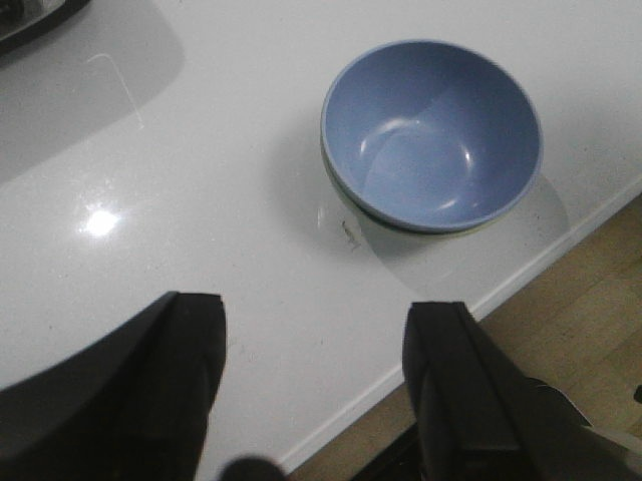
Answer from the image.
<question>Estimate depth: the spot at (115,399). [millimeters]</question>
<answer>79</answer>
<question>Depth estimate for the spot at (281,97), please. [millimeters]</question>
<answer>391</answer>
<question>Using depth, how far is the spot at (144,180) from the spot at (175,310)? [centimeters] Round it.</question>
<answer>28</answer>
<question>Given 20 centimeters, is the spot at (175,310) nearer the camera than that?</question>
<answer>yes</answer>
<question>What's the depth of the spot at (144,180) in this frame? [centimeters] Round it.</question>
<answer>36</answer>
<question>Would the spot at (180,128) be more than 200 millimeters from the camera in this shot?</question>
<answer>yes</answer>
